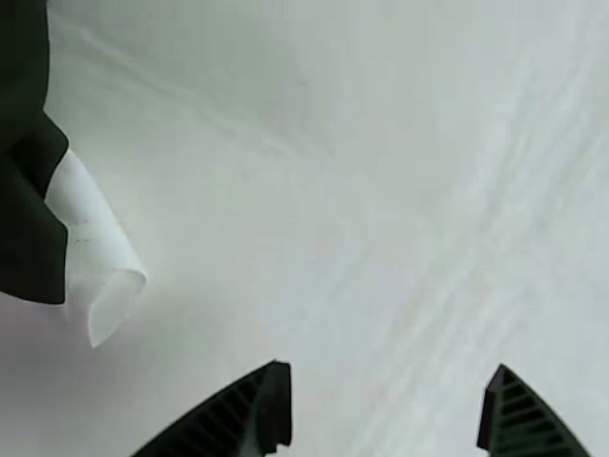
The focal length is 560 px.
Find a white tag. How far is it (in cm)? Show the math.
Location: (93, 257)
Edges: (47, 193), (122, 320)
Size in the image = sqrt((122 - 47)**2 + (320 - 193)**2) = 147 px
Physical size ~ 4.8 cm
Depth = focal length * physical size / size in the image = 560 * 4.8 / 147 = 18.3 cm
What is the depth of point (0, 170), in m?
0.170
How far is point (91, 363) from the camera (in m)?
0.218
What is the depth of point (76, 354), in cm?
21.7
